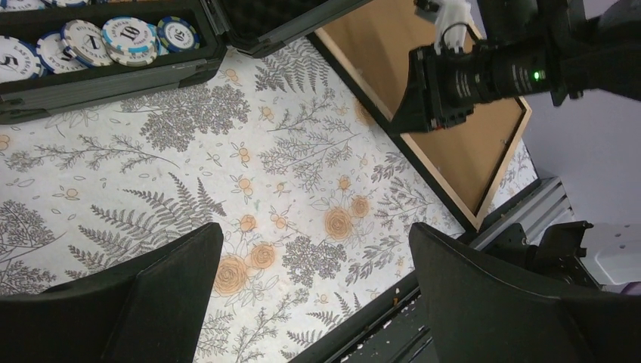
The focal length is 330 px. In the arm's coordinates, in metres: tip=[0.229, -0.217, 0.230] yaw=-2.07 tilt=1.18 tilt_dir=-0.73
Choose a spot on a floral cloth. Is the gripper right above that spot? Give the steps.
Floral cloth: at (252, 151)
Where the gripper would land: (215, 248)
Gap right in the picture ≈ 0.032 m
Gap up in the picture ≈ 0.111 m
Picture right, in the arm's axes = (cos(yaw), sin(yaw)) = (cos(-2.07), sin(-2.07)) = (-0.479, -0.878)
Picture up, in the arm's axes = (-sin(yaw), cos(yaw)) = (0.878, -0.479)
Move = gap right × picture right + gap up × picture up = 0.032 × (-0.479, -0.878) + 0.111 × (0.878, -0.479) = (0.082, -0.081) m
New position = tip + move = (0.229, -0.217) + (0.082, -0.081) = (0.311, -0.298) m
Distance to move = √(0.082² + (-0.081)²) = 0.115 m
Lined up (within 0.02 m)? 0.115 ≥ 0.02, so no
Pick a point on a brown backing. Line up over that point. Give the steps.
Brown backing: at (379, 32)
Where the gripper would land: (215, 248)
Gap right in the picture ≈ 0.209 m
Gap up in the picture ≈ 0.328 m
Picture right, in the arm's axes = (cos(yaw), sin(yaw)) = (cos(-2.07), sin(-2.07)) = (-0.479, -0.878)
Picture up, in the arm's axes = (-sin(yaw), cos(yaw)) = (0.878, -0.479)
Move = gap right × picture right + gap up × picture up = 0.209 × (-0.479, -0.878) + 0.328 × (0.878, -0.479) = (0.188, -0.341) m
New position = tip + move = (0.229, -0.217) + (0.188, -0.341) = (0.417, -0.558) m
Distance to move = √(0.188² + (-0.341)²) = 0.389 m
Lined up before the move (within 0.02 m)? 0.389 ≥ 0.02, so no
